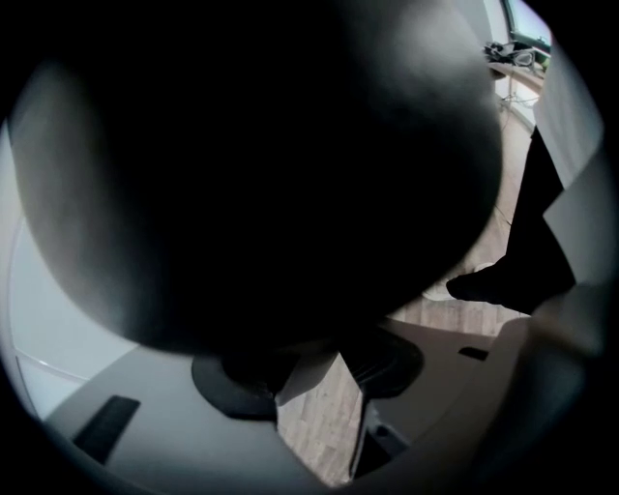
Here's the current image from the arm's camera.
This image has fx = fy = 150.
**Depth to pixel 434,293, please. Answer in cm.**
Maybe 68 cm.

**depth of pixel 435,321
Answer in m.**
Its depth is about 0.66 m.

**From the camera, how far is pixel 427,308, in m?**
It's roughly 0.71 m from the lens.

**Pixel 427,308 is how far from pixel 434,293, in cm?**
Close to 11 cm.

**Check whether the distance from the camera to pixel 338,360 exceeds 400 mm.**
yes

